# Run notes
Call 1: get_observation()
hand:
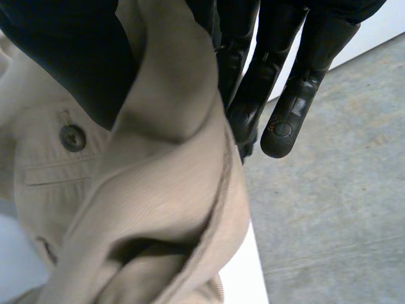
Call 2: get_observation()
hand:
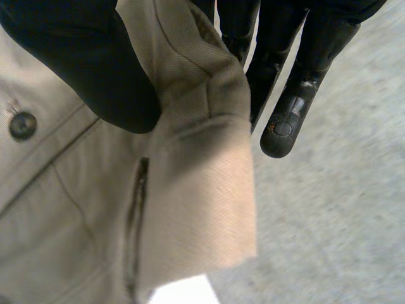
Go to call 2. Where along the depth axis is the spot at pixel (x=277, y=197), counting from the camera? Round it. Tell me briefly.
Estimated at 63 cm.
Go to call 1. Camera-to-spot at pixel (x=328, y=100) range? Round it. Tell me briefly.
Somewhere near 82 cm.
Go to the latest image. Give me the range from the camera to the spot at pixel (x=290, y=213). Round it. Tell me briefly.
Estimated at 61 cm.
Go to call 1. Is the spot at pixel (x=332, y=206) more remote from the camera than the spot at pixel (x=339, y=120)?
no
